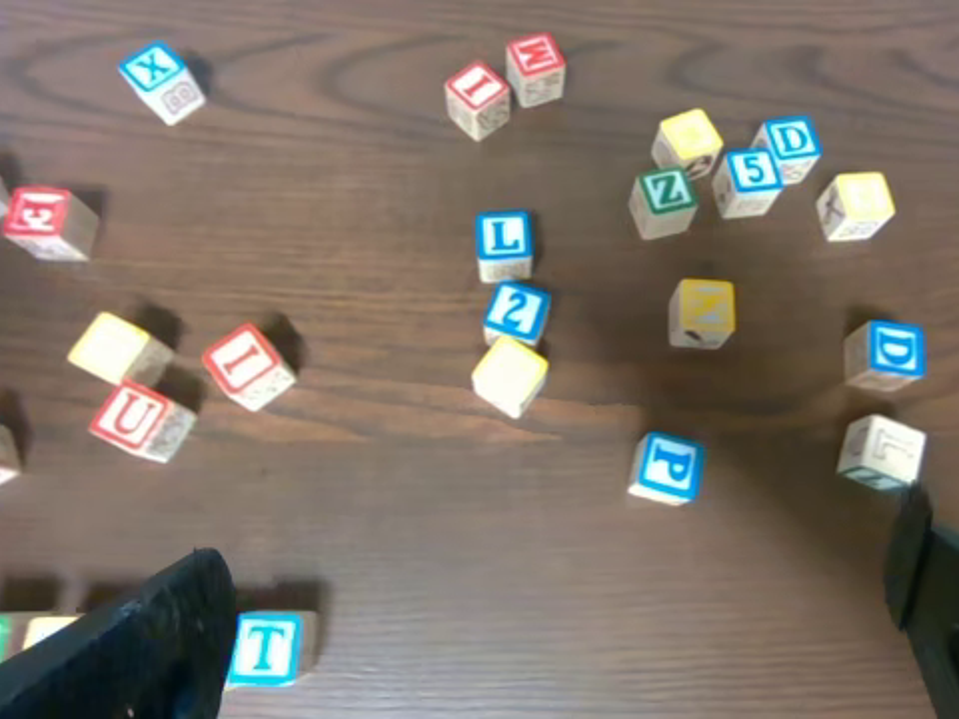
Operator: In pixel coordinates with the origin at the top-left and y increasing downward, which has the larger y value: the plain cube at pixel (x=882, y=452) or the baseball-face cube at pixel (x=856, y=202)?
a: the baseball-face cube
b: the plain cube
Robot: b: the plain cube
Operator: If a detector's box for the block at pixel (x=152, y=70) landed squarely on the baseball-face cube at pixel (x=856, y=202), is the box displaced to the right or left of where it belongs?
a: left
b: right
Robot: b: right
Operator: In the camera image, which side of the block at pixel (x=152, y=70), right or left, is the one farther from the gripper?
a: right
b: left
Robot: b: left
Operator: Which side of the plain cube at pixel (x=882, y=452) do I put my fingers on to slide it closer to the gripper, right or left, in the camera view?
a: left
b: right
Robot: b: right
